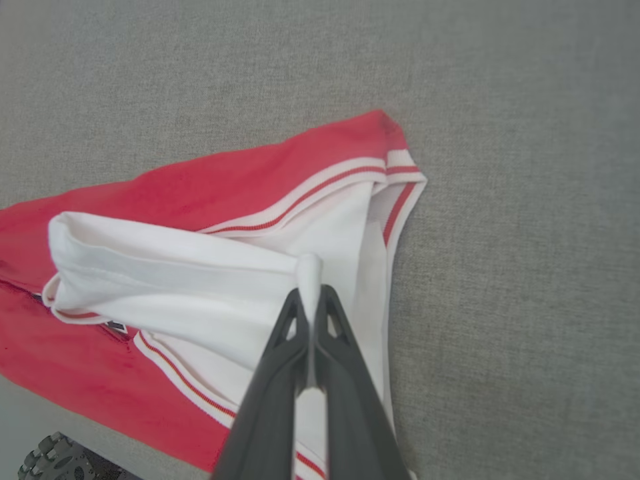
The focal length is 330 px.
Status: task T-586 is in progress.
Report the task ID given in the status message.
The task ID is T-586.

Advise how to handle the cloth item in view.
Grip the fabric gently and lift it slowly so it doesn't snag or stretch.

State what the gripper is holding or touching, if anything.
The gripper's tips are pinching a bit of white fabric.

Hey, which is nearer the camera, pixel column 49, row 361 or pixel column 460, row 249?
pixel column 460, row 249

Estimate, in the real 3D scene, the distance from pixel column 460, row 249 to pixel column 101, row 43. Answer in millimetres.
290

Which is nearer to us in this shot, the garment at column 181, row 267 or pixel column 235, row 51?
garment at column 181, row 267

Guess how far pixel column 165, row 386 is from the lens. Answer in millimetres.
168

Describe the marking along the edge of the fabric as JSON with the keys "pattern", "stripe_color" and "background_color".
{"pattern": "stripe", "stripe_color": "red", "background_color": "white"}

